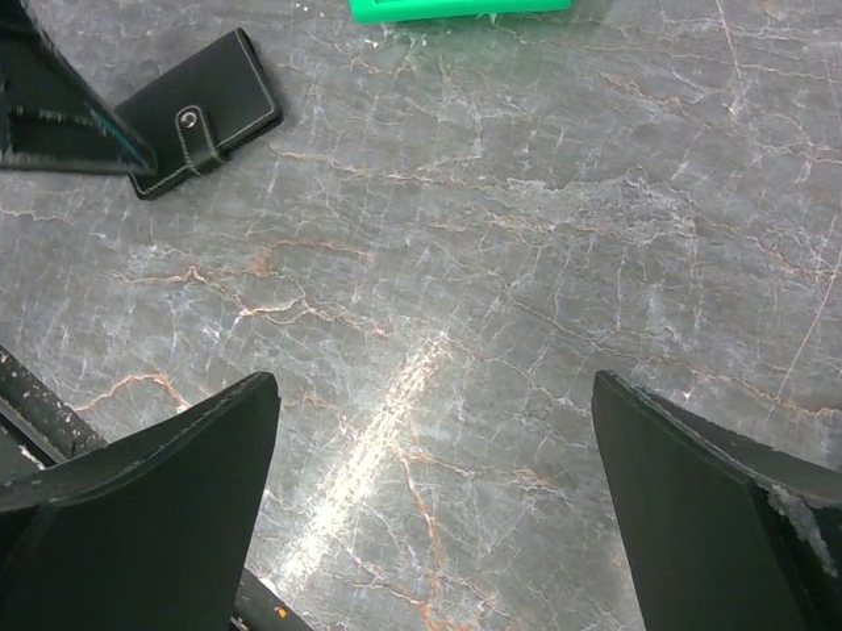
<question>tcp to the black stitched wallet along the approach axis, how far</question>
<answer>23.7 centimetres or so.</answer>
<question>Should the end effector go left or right so it's aligned with the black stitched wallet?</question>
<answer>It's left for the black stitched wallet.</answer>
